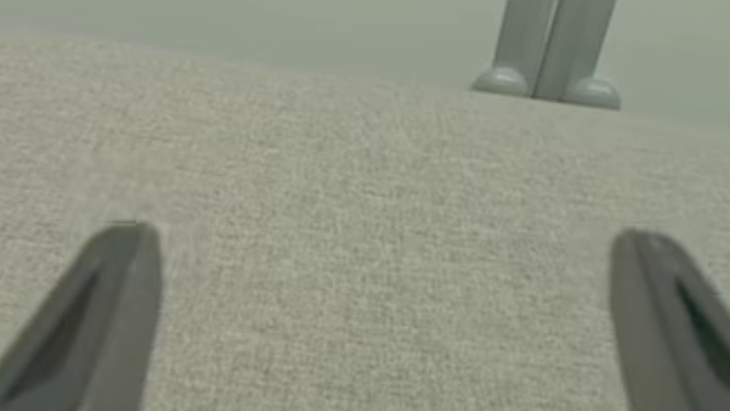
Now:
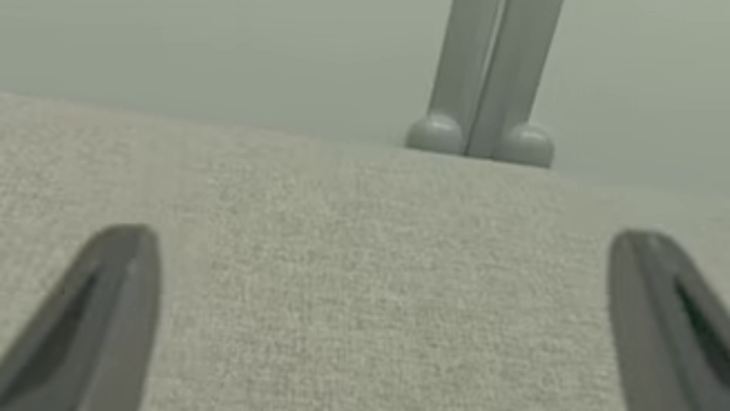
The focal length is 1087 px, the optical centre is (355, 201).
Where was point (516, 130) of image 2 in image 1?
[582, 83]
